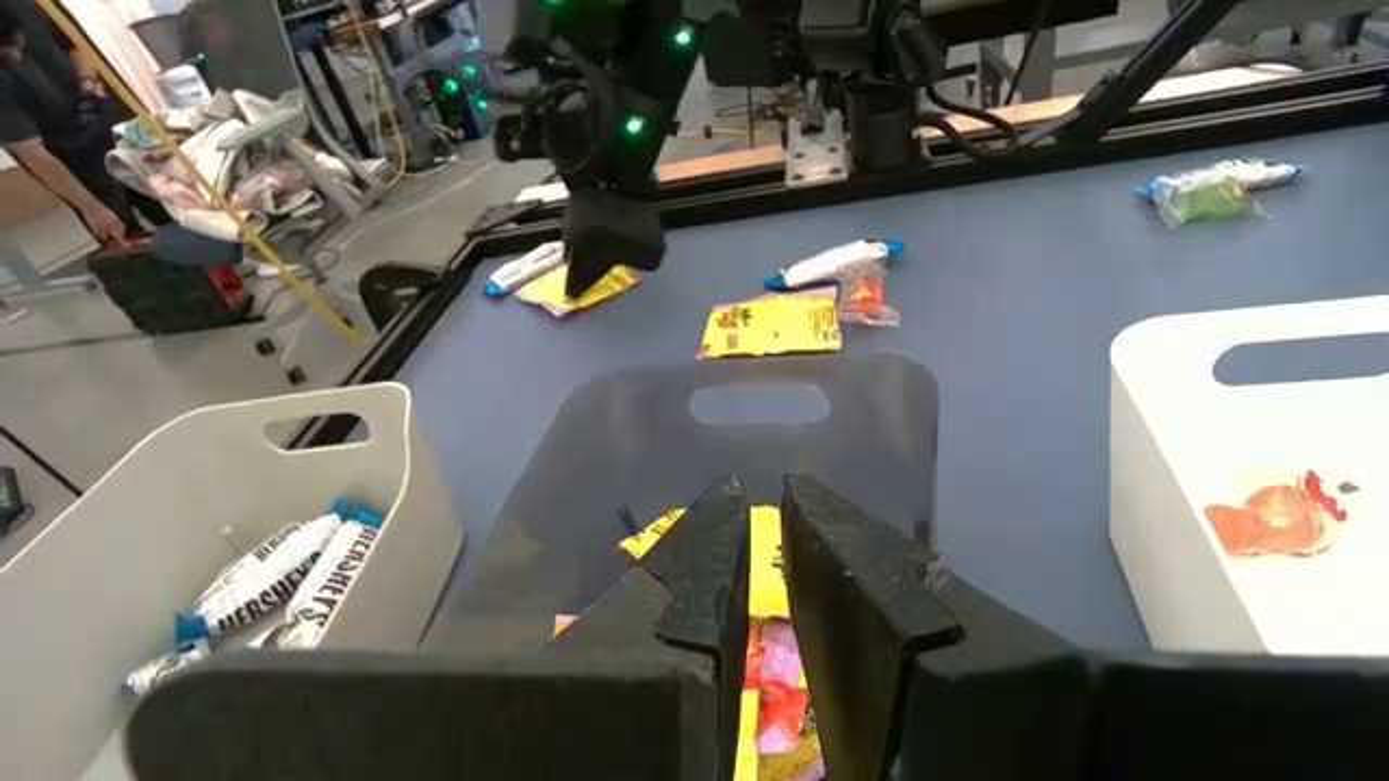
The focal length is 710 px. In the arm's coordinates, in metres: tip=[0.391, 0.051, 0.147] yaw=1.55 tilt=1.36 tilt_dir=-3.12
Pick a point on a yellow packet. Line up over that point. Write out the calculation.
Yellow packet: pixel (765, 326)
Where the gripper would land: below the image
Error right in the image ≈ 0.004 m
Error up in the image ≈ 0.304 m
Image right, in the arm's axes = (cos(yaw), sin(yaw)) = (cos(1.55), sin(1.55)) = (0.021, 1.000)
Image up, in the arm's axes = (-sin(yaw), cos(yaw)) = (-1.000, 0.021)
Move = error right × image right + error up × image up = 0.004 × (0.021, 1.000) + 0.304 × (-1.000, 0.021) = (-0.304, 0.010) m
New position = tip + move = (0.391, 0.051) + (-0.304, 0.010) = (0.087, 0.061) m
Length of the move = √((-0.304)² + 0.010²) = 0.304 m
Already lined up (within 0.02 m)? 0.304 ≥ 0.02, so no
